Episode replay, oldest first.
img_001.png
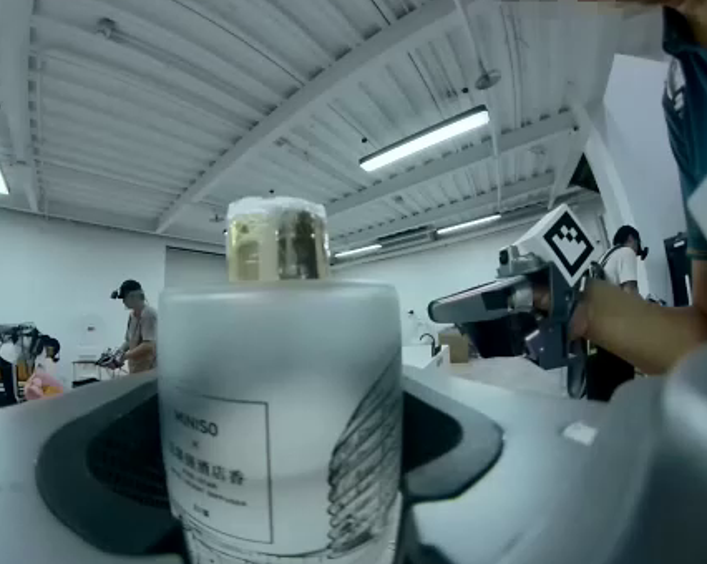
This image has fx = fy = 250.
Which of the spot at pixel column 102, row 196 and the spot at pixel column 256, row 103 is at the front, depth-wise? The spot at pixel column 256, row 103
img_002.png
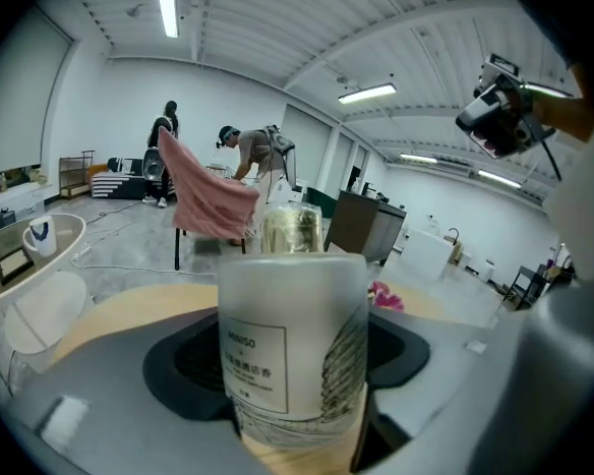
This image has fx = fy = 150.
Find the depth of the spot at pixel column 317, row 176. Around 4.53 m
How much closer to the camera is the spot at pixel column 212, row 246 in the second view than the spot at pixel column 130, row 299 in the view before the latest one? 0.33 m
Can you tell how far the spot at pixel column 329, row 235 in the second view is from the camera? Around 1.70 m
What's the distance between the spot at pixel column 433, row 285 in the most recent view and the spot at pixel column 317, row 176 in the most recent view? Around 4.03 m
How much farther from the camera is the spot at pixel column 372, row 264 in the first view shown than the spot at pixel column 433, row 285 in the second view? 5.35 m
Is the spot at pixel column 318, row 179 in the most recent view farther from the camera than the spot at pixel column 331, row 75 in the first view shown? Yes
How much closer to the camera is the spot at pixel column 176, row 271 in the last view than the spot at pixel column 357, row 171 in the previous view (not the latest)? 2.24 m
